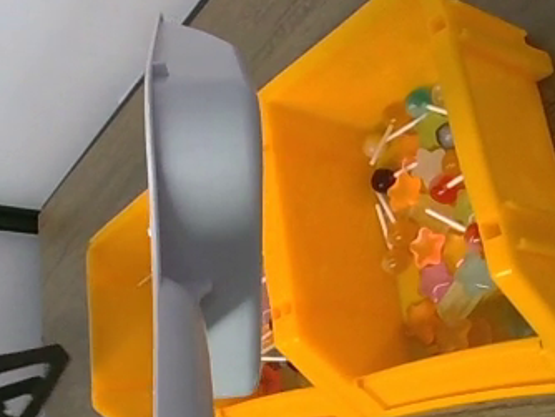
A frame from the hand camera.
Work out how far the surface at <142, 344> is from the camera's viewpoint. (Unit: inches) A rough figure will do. 21 in
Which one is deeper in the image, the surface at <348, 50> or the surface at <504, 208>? the surface at <348, 50>
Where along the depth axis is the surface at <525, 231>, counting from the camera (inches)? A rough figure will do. 10 in
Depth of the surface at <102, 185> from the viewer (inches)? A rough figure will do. 29 in
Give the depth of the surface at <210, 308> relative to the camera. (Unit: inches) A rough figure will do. 6 in
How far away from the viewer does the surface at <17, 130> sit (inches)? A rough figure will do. 30 in
